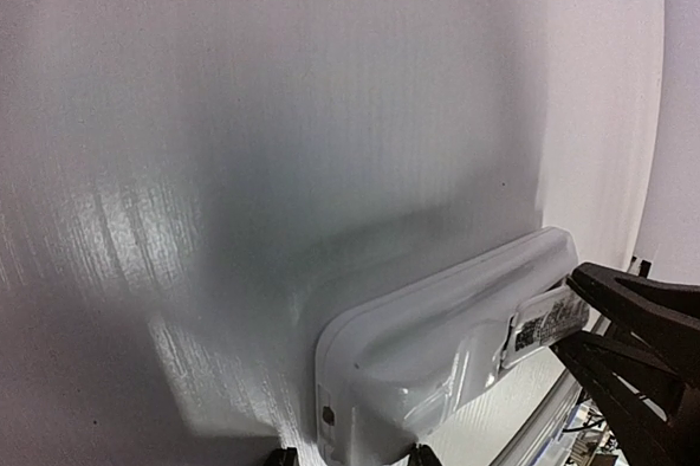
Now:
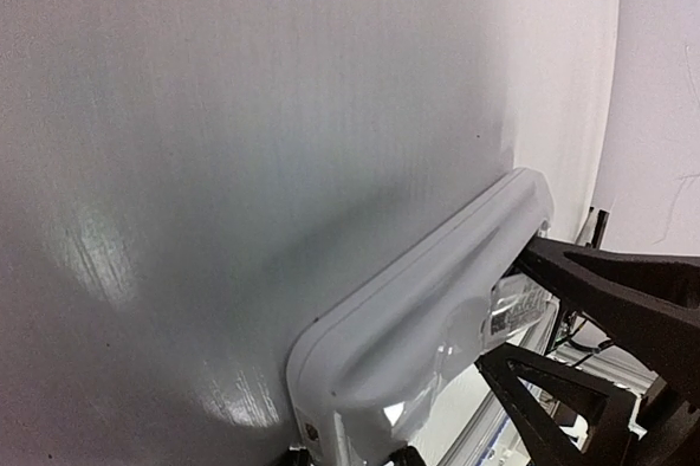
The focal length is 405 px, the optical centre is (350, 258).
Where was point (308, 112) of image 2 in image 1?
[333, 153]
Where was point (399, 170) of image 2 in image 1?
[418, 208]
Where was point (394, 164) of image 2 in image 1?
[414, 202]
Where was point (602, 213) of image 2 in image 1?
[645, 263]
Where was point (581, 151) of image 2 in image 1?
[620, 199]
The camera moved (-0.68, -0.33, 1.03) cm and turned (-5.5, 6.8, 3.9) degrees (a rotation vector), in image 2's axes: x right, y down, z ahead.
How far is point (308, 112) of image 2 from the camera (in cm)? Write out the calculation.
Same point in image 1: (333, 153)
Lens distortion: too large to triangulate
Estimated depth ≈ 6.2 cm
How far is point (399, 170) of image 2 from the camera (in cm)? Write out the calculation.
Same point in image 1: (418, 208)
Lens distortion: small
Without the rotation = (418, 208) rotated by (5.5, -6.8, -3.9) degrees = (365, 166)
Shift in x = 365 − 399 = -34 px
Pixels from centre = 365 − 350 = 15 px
Depth = (focal length × move right − pixels from centre × move ahead) / shift = (405 × (-0.68) − 15 × 1.03) / (-34) = (-275.4 − 15.45) / (-34) = -290.85 / (-34) = 8.6 cm
